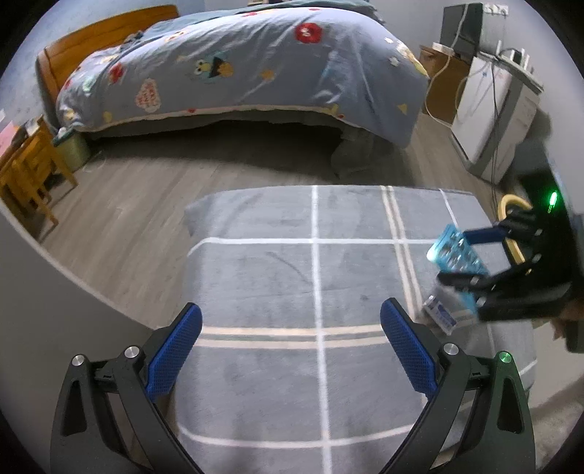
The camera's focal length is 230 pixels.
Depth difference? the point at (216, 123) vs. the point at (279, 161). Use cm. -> 18.6cm farther.
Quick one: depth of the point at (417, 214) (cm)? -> 32.3cm or so.
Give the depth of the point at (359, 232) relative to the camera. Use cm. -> The depth is 30.3cm.
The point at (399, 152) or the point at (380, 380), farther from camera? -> The point at (399, 152) is further.
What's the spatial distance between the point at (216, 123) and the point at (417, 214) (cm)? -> About 100.0cm.
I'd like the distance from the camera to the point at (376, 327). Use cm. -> The camera is 23.0cm from the point at (376, 327).
